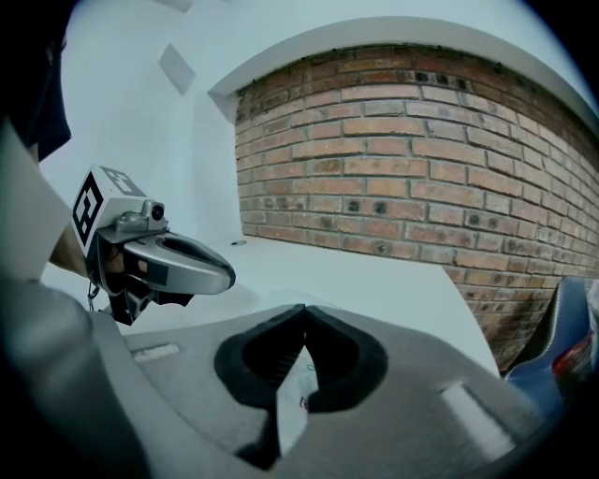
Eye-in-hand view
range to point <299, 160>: 448 millimetres
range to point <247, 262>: 404 millimetres
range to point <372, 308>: 233 millimetres
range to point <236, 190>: 613 millimetres
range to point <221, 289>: 110 millimetres
